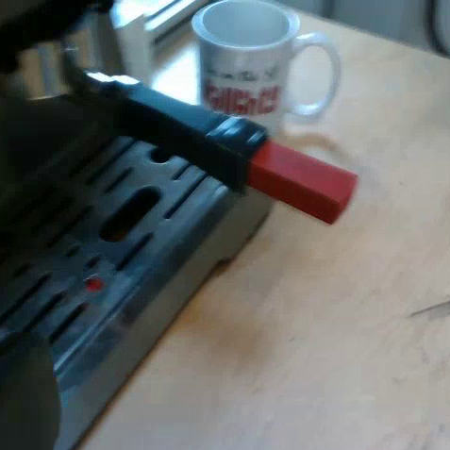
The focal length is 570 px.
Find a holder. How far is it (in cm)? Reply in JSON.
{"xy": [177, 127], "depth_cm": 26.0}
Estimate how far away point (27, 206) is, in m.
0.36
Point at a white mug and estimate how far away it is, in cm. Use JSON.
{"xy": [243, 57], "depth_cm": 43.5}
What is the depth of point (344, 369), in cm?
35.6
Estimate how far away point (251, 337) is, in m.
0.37
